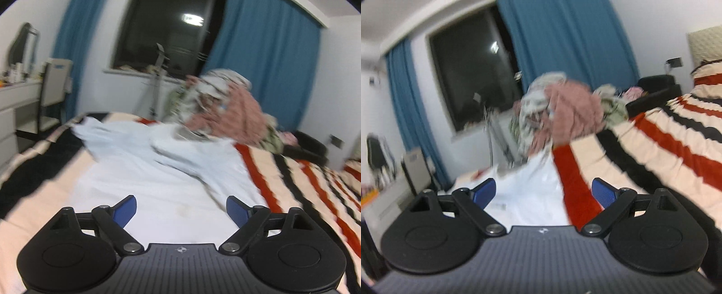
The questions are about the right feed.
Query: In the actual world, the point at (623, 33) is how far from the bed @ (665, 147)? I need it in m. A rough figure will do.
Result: roughly 1.8 m
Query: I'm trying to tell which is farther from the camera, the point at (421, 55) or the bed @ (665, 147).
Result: the point at (421, 55)
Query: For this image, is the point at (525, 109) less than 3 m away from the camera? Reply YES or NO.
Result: YES
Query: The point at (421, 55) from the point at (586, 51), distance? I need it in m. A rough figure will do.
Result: roughly 2.0 m
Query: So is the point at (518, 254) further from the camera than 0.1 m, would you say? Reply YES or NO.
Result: NO
